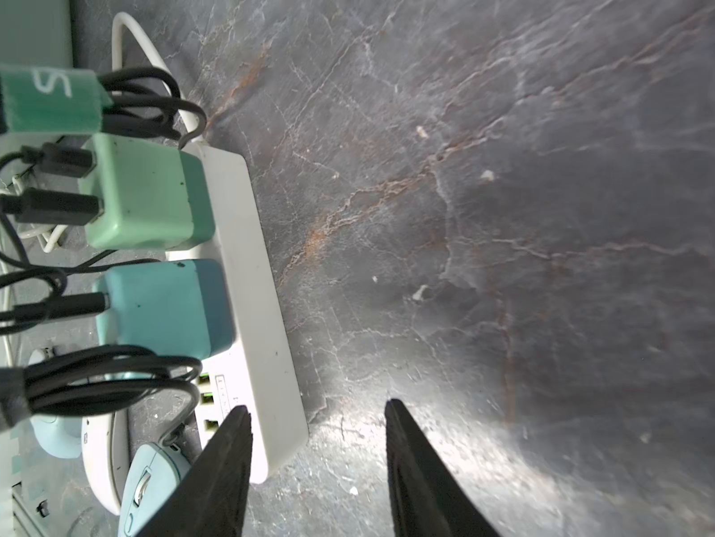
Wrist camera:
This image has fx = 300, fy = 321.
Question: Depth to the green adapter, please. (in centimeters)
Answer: 12.1 centimetres

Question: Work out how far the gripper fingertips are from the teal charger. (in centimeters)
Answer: 6.9 centimetres

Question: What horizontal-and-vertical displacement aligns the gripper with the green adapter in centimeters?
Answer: left: 7.0 centimetres, then up: 6.1 centimetres

